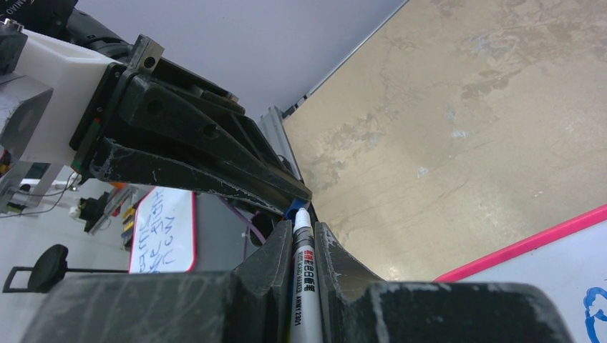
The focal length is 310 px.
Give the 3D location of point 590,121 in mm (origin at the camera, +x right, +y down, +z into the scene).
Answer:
(296, -57, 323)

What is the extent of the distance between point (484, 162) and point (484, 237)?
94 mm

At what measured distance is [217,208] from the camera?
72.9 centimetres

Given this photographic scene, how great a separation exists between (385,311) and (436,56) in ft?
1.782

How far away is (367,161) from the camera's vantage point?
50.3 cm

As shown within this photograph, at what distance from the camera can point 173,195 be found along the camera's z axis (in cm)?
89.7

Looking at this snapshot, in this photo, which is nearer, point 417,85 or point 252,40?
point 417,85

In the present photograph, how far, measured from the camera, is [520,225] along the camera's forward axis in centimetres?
32.5

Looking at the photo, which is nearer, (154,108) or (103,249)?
(154,108)

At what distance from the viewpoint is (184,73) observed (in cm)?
18.4

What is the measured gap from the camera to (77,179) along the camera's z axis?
4.381 feet

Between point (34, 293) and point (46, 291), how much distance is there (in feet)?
0.601

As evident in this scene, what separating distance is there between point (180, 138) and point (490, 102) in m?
0.397

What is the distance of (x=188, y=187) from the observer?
0.181m

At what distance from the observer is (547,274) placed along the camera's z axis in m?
0.166

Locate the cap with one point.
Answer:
(290, 211)

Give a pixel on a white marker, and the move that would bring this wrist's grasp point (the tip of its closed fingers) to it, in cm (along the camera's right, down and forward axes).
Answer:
(304,279), offset (0.0, 0.7, -5.0)

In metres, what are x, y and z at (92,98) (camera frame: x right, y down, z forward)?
(-0.105, -0.038, 0.149)

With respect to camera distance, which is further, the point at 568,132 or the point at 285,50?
the point at 285,50
